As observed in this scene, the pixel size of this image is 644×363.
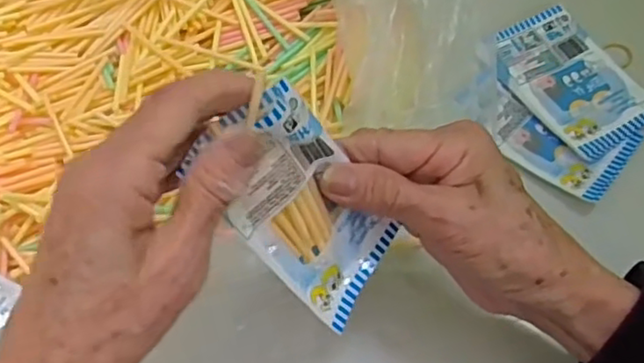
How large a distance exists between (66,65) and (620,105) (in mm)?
354

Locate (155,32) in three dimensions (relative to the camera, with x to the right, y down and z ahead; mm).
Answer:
(-114, -102, 438)

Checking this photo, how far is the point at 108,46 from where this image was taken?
1.415ft

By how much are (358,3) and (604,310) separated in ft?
0.72

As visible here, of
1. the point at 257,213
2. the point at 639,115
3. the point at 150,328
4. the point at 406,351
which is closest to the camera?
the point at 150,328

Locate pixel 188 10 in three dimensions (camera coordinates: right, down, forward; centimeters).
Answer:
(-9.2, -11.9, 44.3)

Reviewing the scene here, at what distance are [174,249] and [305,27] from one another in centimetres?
25.9

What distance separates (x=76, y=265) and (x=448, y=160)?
155 millimetres

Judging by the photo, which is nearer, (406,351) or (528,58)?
(406,351)

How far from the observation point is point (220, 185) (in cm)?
23.4

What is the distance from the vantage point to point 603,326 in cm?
28.2

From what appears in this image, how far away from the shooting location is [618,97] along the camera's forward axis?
0.41 m

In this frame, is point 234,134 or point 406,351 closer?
point 234,134

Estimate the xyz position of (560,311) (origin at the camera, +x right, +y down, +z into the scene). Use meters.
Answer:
(0.100, 0.054, 0.280)

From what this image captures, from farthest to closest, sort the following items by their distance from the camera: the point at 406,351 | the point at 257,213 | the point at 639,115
the point at 639,115, the point at 406,351, the point at 257,213

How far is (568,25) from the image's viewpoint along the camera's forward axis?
0.44m

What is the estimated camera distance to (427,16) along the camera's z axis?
37.9cm

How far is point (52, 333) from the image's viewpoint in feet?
0.68

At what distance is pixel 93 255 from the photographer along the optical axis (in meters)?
0.21

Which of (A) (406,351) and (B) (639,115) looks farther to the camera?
(B) (639,115)

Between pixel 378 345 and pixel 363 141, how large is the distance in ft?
0.41

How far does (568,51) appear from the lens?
431mm

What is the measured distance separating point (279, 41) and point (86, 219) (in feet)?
0.85
